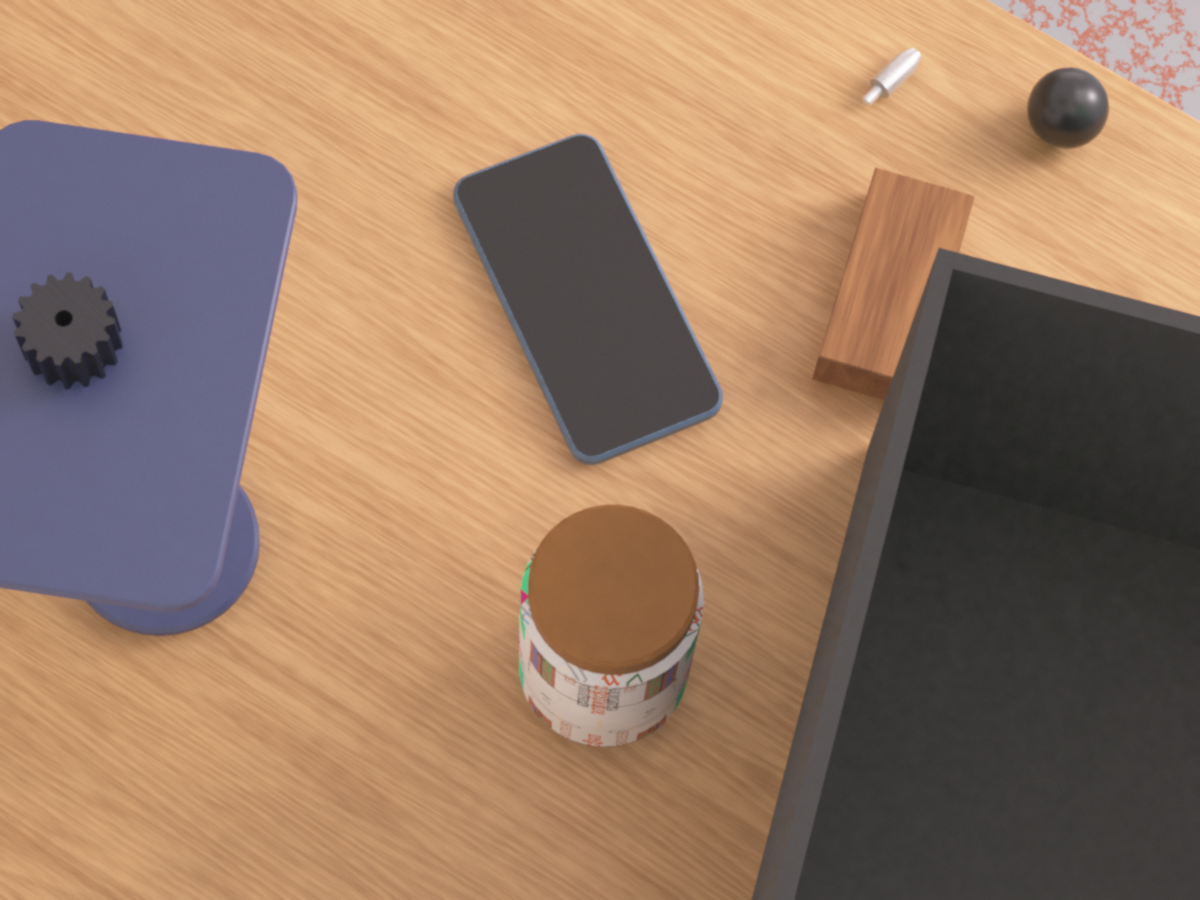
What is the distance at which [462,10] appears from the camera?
1.351 meters

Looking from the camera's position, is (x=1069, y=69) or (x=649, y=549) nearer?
(x=649, y=549)

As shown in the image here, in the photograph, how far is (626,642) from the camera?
110.7cm

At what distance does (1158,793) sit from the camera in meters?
1.215

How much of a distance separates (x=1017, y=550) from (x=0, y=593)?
0.469 meters

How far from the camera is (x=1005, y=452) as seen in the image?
3.991 feet

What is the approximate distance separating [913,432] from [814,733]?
25.9cm

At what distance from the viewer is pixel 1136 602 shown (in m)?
1.247

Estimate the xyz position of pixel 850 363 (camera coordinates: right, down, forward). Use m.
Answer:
(0.117, -0.040, 1.258)

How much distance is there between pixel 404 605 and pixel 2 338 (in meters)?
0.271

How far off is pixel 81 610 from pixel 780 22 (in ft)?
1.486

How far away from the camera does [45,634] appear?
122.7 centimetres

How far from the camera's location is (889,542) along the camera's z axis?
4.114 ft

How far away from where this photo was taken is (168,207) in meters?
1.057

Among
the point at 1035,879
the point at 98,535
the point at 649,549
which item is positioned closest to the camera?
the point at 98,535

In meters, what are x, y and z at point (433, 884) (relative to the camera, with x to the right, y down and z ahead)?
(-0.074, 0.192, 1.192)

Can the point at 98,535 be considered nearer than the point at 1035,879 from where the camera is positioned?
Yes
